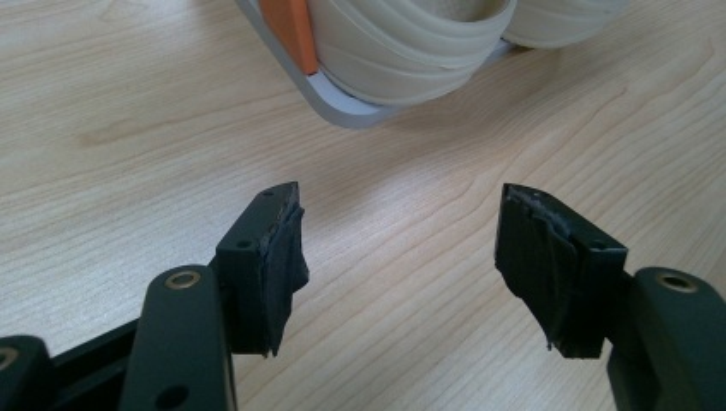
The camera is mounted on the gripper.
In this photo, of the spot at column 259, row 336 and the spot at column 276, row 161, the more distant one is the spot at column 276, row 161.
From where the picture was taken, the spot at column 358, row 216 is about 7 in away.
The straight-line distance between the spot at column 612, row 244 and the spot at column 259, row 336 is 3 in.
The spot at column 500, row 86 and the spot at column 358, row 216 sit about 5 in from each other.
As far as I can tell, the spot at column 416, row 59 is 6 in from the camera.
Looking through the camera, the spot at column 552, row 216 is about 3 in away.
From where the picture was taken, the spot at column 612, row 244 is about 3 in away.
